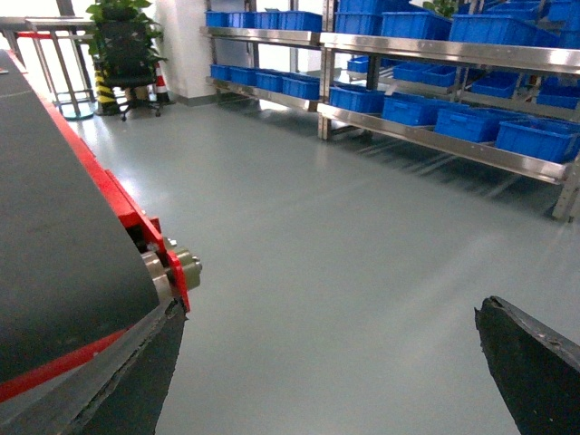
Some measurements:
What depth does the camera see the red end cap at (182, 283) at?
Somewhere near 1.6 ft.
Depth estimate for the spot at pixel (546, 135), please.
The depth is 6.5 ft.
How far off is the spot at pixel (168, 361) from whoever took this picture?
It's roughly 0.3 ft from the lens.
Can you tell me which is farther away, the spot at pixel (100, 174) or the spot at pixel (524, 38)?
The spot at pixel (524, 38) is farther.
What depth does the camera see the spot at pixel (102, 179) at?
Approximately 2.3 ft.
